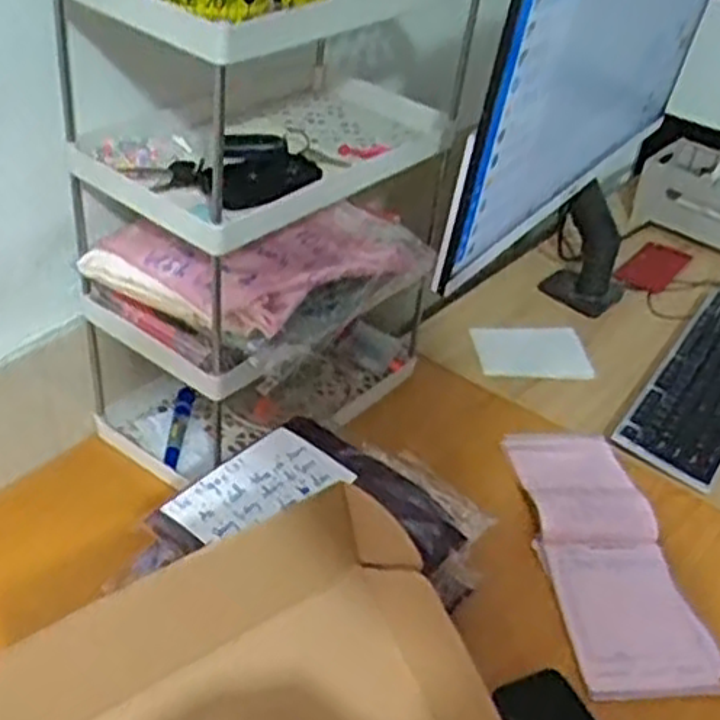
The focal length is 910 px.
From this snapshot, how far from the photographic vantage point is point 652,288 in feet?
4.663

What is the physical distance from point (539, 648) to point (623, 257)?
77.1cm

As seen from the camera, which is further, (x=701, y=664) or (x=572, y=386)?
(x=572, y=386)

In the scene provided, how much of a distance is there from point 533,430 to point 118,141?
56.0 cm

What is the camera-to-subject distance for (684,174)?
56.39 inches

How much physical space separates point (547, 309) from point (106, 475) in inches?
26.62

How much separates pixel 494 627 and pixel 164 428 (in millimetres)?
412

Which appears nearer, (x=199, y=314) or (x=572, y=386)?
(x=199, y=314)

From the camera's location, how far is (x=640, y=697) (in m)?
0.799

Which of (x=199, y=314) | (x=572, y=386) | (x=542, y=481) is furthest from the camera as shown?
(x=572, y=386)

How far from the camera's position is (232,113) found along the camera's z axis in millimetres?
1063

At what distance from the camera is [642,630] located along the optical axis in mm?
849

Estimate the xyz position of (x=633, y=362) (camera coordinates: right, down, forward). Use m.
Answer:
(0.384, 0.004, 1.285)

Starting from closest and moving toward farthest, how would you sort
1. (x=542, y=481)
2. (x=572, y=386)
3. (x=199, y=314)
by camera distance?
(x=199, y=314)
(x=542, y=481)
(x=572, y=386)

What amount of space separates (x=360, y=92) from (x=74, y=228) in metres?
0.320

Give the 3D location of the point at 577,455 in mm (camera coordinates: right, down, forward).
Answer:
(243, 107, 1019)

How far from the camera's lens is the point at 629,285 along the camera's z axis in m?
1.381

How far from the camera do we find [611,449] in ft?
3.405

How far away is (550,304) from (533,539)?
1.487 ft

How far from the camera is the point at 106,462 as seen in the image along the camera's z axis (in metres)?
0.951

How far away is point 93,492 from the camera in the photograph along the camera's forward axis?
0.922m

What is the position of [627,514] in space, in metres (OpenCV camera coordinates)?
(0.282, 0.163, 0.956)

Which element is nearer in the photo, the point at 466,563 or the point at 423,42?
the point at 466,563
